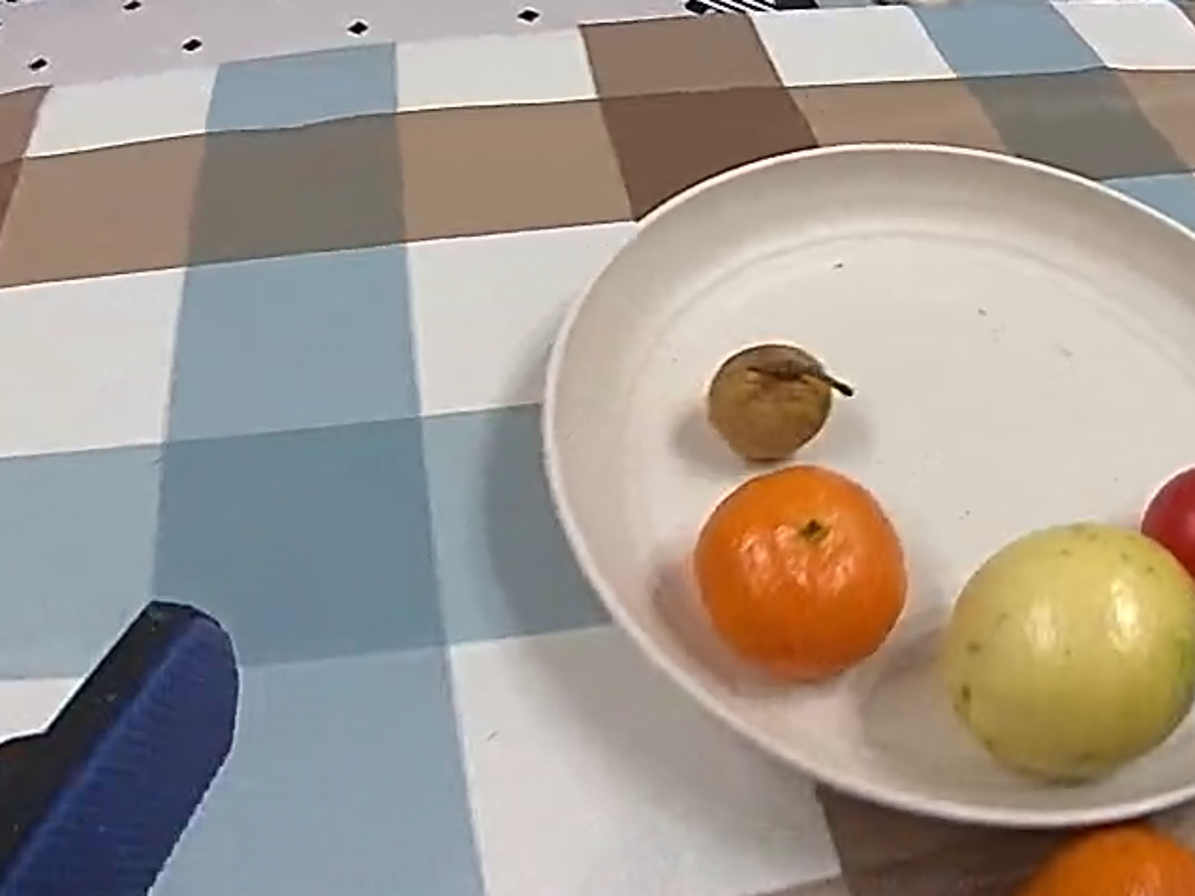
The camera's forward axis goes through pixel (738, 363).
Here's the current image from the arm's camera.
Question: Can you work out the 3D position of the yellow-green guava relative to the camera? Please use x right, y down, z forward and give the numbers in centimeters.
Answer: 7.5, 7.6, 22.1

